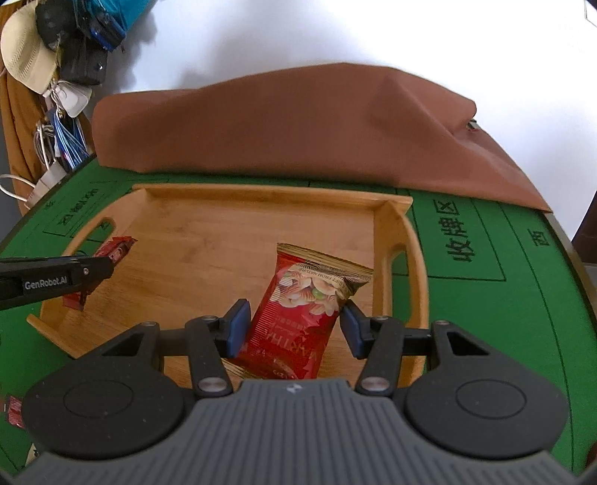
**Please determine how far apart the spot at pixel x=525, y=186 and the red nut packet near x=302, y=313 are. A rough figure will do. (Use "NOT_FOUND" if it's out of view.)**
40 centimeters

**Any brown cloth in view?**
yes

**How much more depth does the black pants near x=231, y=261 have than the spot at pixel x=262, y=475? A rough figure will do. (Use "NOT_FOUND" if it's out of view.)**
NOT_FOUND

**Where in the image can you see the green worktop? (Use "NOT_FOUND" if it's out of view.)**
x=522, y=298

